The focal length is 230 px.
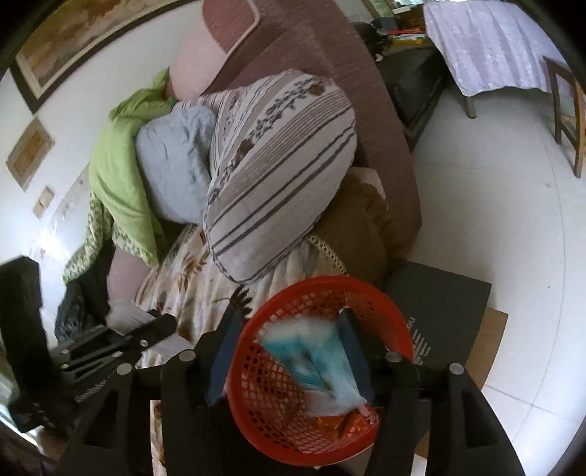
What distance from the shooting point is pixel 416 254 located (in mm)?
657

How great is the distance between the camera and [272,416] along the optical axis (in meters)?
0.225

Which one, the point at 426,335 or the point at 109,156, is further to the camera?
the point at 109,156

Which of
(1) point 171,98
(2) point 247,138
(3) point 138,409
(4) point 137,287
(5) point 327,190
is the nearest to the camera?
(3) point 138,409

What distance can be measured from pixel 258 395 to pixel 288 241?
20.9 cm

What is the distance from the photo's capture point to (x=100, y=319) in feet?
2.307

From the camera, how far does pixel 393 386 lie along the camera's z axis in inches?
2.39

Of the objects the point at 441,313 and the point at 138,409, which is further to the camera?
the point at 441,313

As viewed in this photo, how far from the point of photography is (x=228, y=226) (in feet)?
0.878

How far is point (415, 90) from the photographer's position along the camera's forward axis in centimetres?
73.9

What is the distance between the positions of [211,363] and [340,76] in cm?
44.5

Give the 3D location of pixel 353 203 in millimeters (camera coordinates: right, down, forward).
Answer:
(101, -78, 340)

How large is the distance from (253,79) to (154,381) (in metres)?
0.611

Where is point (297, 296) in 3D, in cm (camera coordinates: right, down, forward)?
(1.0, 5.4, 27.3)

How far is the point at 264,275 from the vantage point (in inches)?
13.24

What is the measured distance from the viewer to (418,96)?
0.764 metres

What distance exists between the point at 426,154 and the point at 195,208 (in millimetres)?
1062
